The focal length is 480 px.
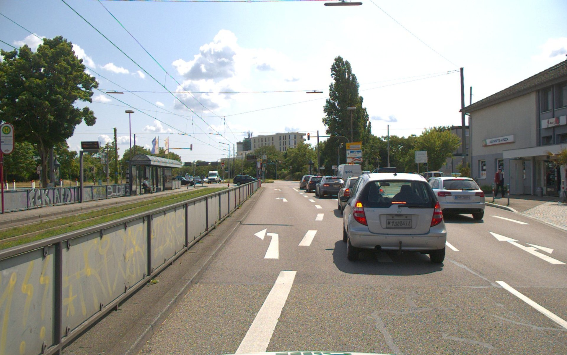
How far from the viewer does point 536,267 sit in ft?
27.0

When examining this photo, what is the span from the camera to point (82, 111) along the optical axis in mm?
43159

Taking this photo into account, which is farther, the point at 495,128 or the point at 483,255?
the point at 495,128

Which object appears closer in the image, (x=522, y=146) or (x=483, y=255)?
(x=483, y=255)

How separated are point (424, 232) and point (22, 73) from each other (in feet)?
136

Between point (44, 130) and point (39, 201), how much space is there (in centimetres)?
2107

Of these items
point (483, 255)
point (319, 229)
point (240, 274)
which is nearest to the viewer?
point (240, 274)

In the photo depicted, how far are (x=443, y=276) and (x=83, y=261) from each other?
533 centimetres

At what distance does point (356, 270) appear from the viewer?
26.0 ft

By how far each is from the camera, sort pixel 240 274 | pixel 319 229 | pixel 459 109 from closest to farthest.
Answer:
pixel 240 274 → pixel 319 229 → pixel 459 109

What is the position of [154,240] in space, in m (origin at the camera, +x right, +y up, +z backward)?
(-1.83, -0.85, -6.49)

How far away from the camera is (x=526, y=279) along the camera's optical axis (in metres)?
7.27

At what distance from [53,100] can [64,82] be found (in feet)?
8.18

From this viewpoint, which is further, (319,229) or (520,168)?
(520,168)

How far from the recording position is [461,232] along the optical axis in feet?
43.4

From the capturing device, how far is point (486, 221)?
1599 cm

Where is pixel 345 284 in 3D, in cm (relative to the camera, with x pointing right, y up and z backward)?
(84, -153, -695)

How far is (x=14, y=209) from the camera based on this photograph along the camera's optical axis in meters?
20.2

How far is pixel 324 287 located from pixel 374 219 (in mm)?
1912

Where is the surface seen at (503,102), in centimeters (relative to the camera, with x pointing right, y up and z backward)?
(1609, 513, -3557)

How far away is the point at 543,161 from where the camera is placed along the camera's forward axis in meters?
29.5

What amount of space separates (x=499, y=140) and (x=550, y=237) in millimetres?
25981

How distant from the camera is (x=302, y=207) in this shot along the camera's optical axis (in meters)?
23.1
